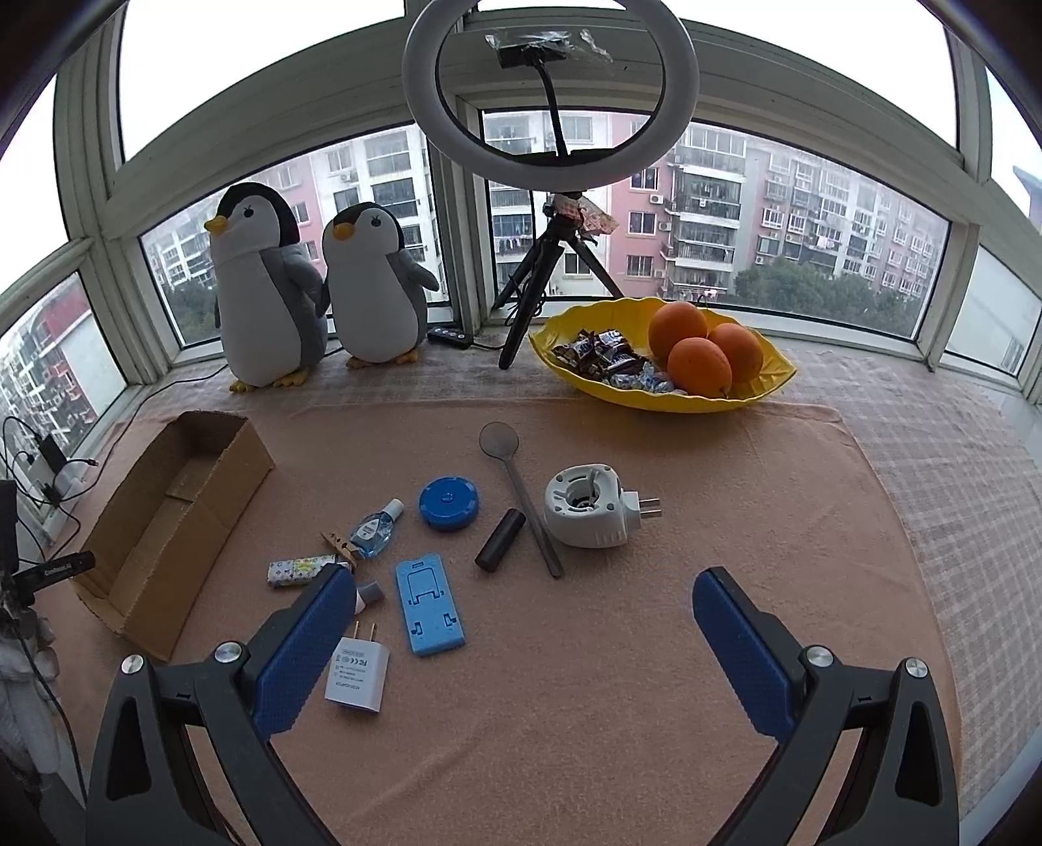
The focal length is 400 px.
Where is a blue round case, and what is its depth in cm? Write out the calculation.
Position in the image: (449, 503)
Endpoints: (418, 504), (479, 504)
Span in the image = 479 - 418 = 61 px
Actual span ≈ 5.1 cm
Distance from the camera = focal length · actual span / span in the image = 400 · 5.1 / 61 = 33.4 cm
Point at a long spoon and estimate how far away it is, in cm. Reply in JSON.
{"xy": [521, 501], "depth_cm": 33.7}
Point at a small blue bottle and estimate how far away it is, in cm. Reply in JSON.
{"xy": [374, 531], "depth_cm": 30.1}
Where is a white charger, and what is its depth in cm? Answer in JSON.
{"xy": [358, 677], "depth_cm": 21.2}
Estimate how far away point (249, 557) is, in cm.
30.0
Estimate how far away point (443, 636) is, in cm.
24.7
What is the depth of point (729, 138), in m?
0.370
